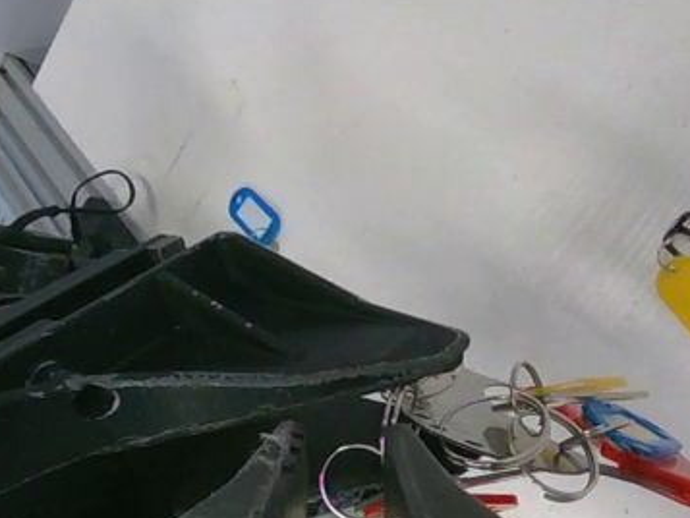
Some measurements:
Input: Name the horizontal side of the gripper, as seen in the picture, where the blue tag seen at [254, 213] is.
Output: Left
Input: Does forward motion of 7 inches put the gripper's fingertips on the far side of the point level with the blue tag? (yes/no)
Output: No
